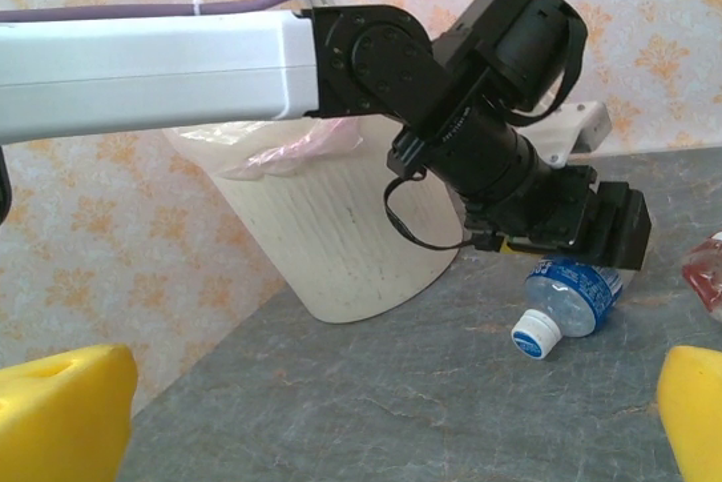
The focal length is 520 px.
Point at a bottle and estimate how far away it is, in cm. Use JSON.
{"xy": [571, 293], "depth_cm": 37.8}
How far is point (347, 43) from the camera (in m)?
0.270
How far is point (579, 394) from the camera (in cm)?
36.0
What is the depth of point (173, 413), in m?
0.581
